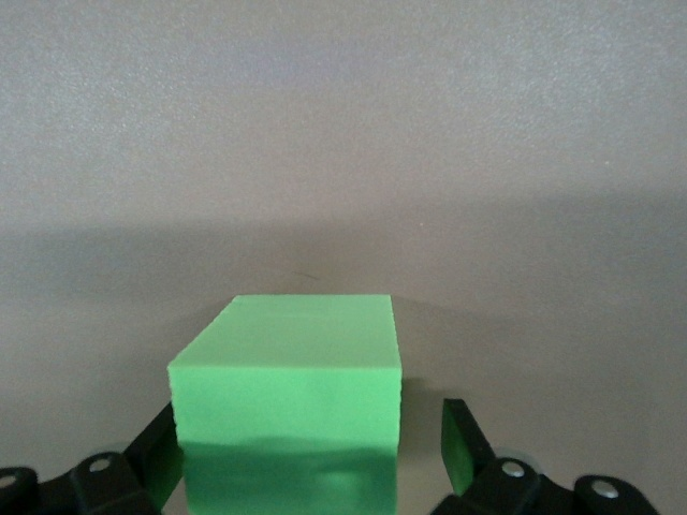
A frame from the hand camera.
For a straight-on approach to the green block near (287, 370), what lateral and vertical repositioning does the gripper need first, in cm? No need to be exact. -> left: 0, up: 4
